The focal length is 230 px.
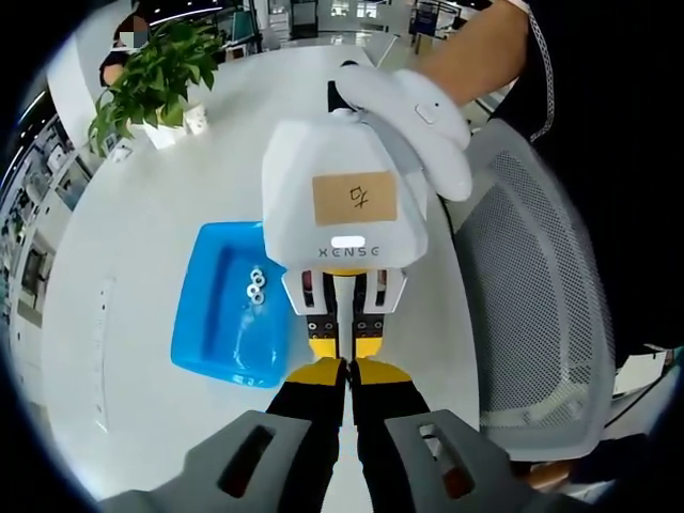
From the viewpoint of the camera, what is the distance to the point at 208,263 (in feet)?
0.797

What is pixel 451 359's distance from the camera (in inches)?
8.69

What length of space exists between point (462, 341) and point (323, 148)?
25.8cm

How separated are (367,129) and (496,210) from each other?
298mm

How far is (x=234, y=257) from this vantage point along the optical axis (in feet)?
0.882

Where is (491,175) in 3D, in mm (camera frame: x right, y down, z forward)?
(219, -124, 276)

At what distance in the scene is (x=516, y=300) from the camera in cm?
21.5

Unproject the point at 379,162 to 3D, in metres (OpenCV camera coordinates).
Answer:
(0.010, -0.028, 0.063)

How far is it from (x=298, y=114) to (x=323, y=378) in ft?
1.764

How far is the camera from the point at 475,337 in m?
0.258

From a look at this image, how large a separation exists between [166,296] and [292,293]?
23.5cm

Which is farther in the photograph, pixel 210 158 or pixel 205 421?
pixel 210 158

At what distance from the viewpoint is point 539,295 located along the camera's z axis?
189 mm

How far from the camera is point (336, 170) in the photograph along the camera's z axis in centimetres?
6.3

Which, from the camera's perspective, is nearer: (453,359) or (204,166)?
(453,359)

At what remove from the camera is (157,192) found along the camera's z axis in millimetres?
332

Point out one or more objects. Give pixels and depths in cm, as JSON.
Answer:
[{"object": "tan label", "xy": [355, 199], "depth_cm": 6.4}, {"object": "lit white indicator", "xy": [347, 242], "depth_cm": 6.7}]

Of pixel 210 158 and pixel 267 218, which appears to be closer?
pixel 267 218
